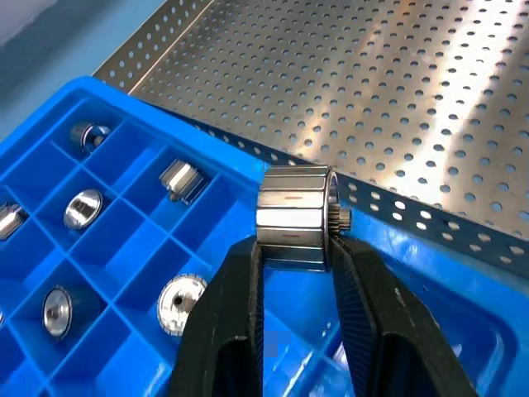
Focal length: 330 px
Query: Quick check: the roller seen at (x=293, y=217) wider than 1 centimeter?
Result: Yes
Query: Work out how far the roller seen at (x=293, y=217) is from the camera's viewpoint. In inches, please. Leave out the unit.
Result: 3.7
